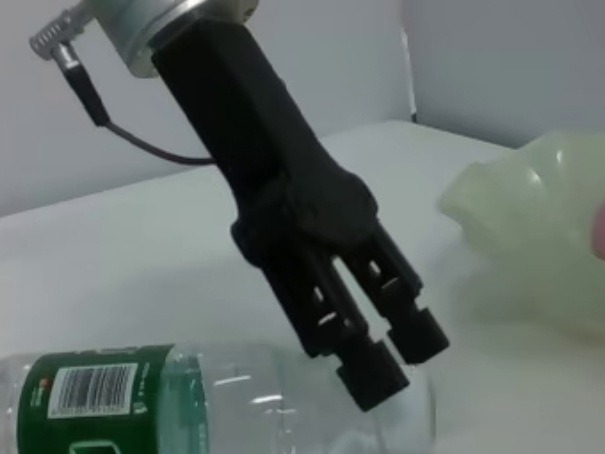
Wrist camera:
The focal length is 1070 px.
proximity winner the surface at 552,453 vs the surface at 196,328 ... the surface at 552,453
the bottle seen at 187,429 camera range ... 397 mm
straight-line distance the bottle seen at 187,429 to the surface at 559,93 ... 475 mm
